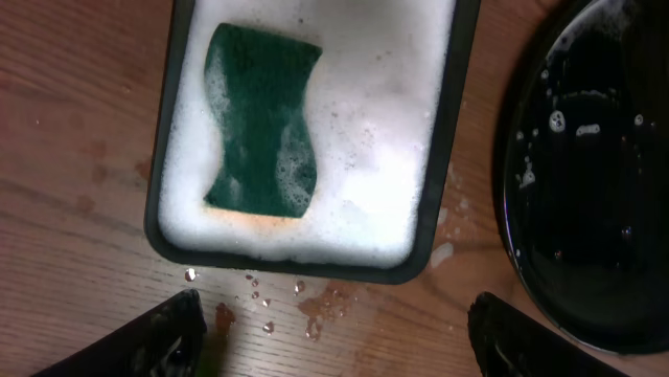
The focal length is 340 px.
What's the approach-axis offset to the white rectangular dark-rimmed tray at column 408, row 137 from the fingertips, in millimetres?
Roughly 172 millimetres

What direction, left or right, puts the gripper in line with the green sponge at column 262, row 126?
Left

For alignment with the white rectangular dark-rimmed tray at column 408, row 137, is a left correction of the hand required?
No

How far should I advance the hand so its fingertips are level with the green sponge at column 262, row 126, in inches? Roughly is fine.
Roughly 6 inches

